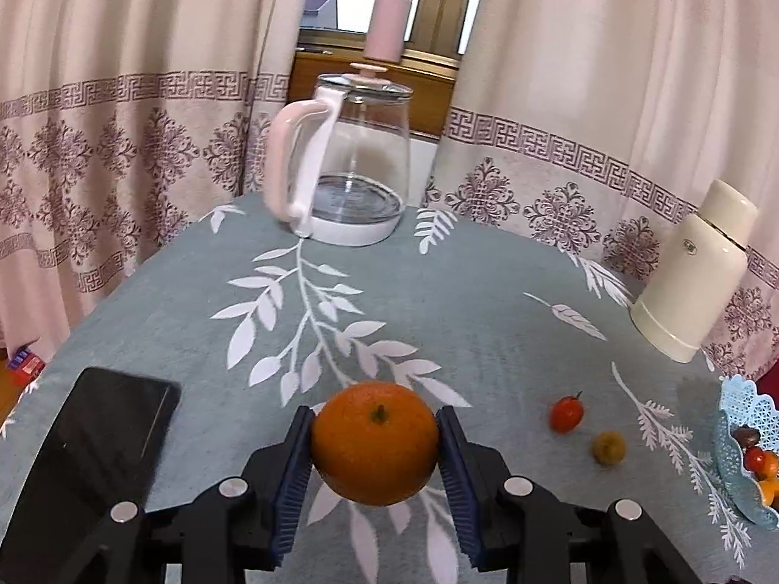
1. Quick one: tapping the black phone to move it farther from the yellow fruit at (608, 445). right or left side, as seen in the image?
Right
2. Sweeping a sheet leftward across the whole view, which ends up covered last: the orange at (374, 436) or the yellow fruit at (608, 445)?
The orange
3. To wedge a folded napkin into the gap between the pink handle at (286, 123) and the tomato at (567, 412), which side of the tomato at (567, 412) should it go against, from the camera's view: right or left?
Left
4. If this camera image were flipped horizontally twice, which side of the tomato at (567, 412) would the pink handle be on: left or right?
Left
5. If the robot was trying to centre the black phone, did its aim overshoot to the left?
No
